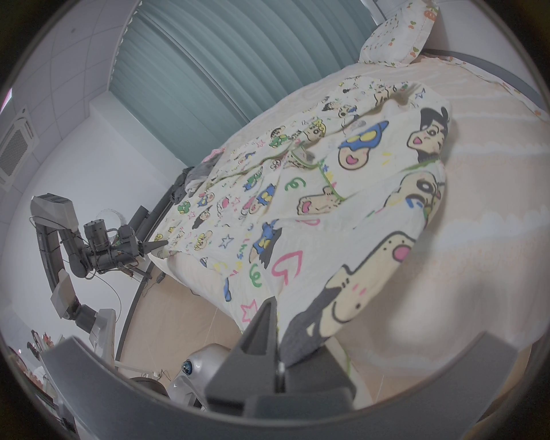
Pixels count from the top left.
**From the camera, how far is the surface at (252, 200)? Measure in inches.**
9.2

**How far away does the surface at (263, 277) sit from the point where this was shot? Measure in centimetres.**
12.3

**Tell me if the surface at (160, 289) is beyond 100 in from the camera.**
No

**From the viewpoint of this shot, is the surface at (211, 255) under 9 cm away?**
No

